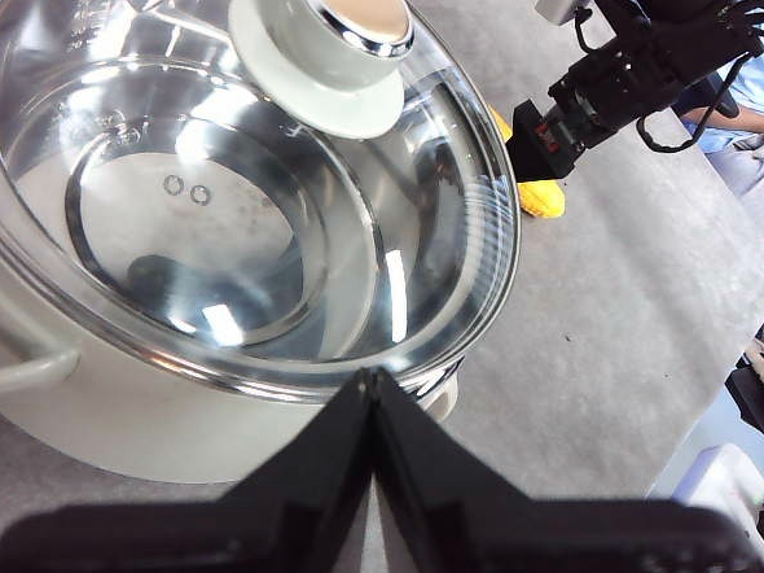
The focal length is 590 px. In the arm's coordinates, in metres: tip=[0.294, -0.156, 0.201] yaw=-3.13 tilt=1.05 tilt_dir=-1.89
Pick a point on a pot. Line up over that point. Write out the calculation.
Pot: at (101, 423)
Where the gripper would land: (166, 536)
Gap right in the picture: about -0.046 m
Gap up in the picture: about 0.017 m
Picture right, in the arm's axes = (cos(yaw), sin(yaw)) = (cos(-3.13), sin(-3.13)) = (-1.000, -0.012)
Picture up, in the arm's axes = (-sin(yaw), cos(yaw)) = (0.012, -1.000)
Move = gap right * picture right + gap up * picture up = -0.046 * (-1.000, -0.012) + 0.017 * (0.012, -1.000) = (0.046, -0.016) m
New position = tip + move = (0.294, -0.156) + (0.046, -0.016) = (0.340, -0.172) m
Distance to move = sqrt(0.046^2 + (-0.016)^2) = 0.049 m
Lined up before the move (within 0.02 m)? 0.049 >= 0.02, so no
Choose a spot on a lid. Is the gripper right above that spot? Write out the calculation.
Lid: at (207, 192)
Where the gripper would land: (166, 536)
Gap right in the picture: about -0.021 m, after correcting for the viewing angle (in raw pixels, the point is right of the landing spot)
Gap up in the picture: about 0.158 m
Picture right, in the arm's axes = (cos(yaw), sin(yaw)) = (cos(-3.13), sin(-3.13)) = (-1.000, -0.012)
Picture up, in the arm's axes = (-sin(yaw), cos(yaw)) = (0.012, -1.000)
Move = gap right * picture right + gap up * picture up = -0.021 * (-1.000, -0.012) + 0.158 * (0.012, -1.000) = (0.023, -0.158) m
New position = tip + move = (0.294, -0.156) + (0.023, -0.158) = (0.317, -0.314) m
Distance to move = sqrt(0.023^2 + (-0.158)^2) = 0.160 m
Lined up (within 0.02 m)? 0.160 >= 0.02, so no
